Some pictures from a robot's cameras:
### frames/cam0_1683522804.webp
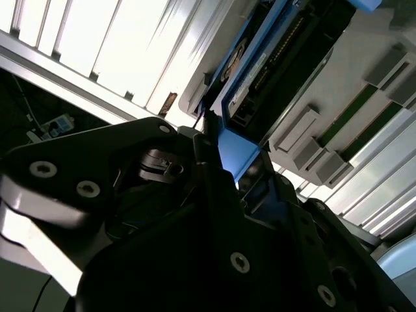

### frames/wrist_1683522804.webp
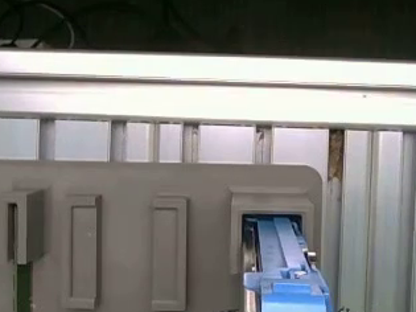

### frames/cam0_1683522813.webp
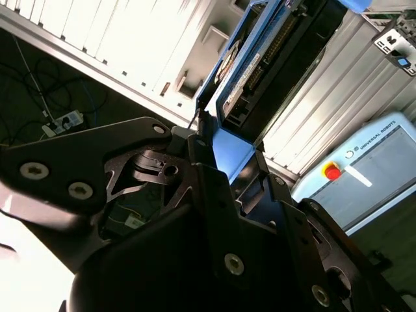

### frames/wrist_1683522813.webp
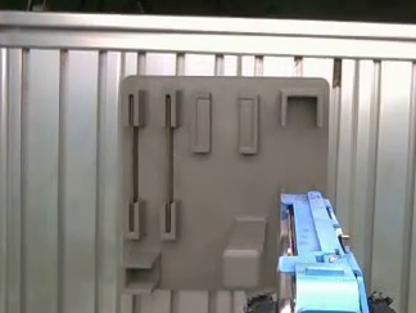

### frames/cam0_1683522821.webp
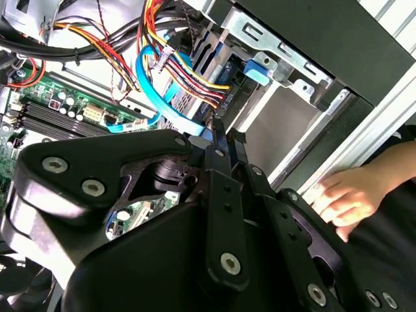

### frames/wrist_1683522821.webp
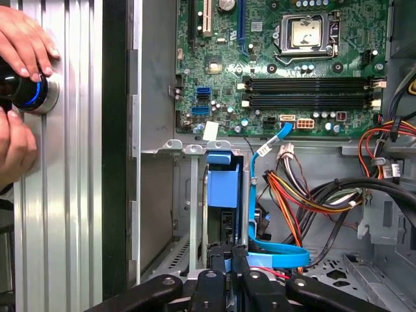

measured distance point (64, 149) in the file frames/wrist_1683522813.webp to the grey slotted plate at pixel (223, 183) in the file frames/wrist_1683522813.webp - 17 cm
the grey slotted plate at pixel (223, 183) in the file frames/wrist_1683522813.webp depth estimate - 52 cm
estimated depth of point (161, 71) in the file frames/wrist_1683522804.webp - 29 cm
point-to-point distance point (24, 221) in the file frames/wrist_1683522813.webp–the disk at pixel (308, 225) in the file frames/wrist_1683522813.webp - 43 cm
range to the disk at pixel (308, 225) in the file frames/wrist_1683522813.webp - 20 cm
